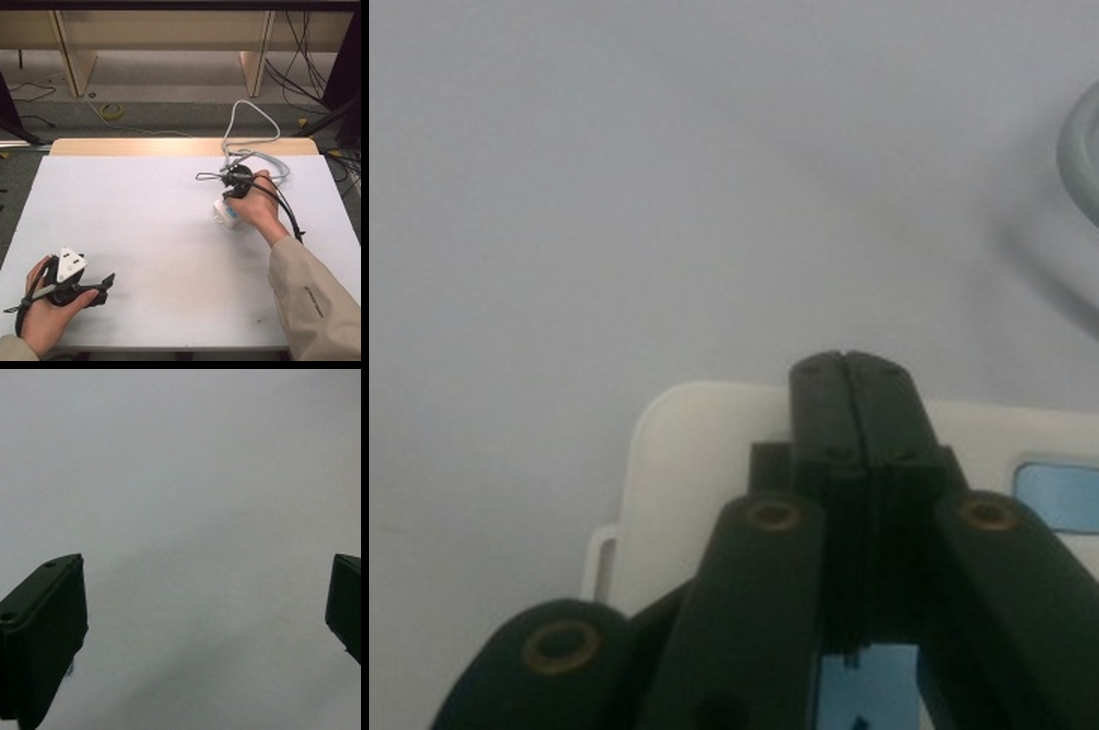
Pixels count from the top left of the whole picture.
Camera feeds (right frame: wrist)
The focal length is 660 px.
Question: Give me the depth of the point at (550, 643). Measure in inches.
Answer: Approx. 2.3 inches.

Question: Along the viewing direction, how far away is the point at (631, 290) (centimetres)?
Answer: Approx. 15.0 centimetres.

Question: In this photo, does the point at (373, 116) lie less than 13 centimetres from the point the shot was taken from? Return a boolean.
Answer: False

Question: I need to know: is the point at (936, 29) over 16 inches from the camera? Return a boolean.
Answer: False

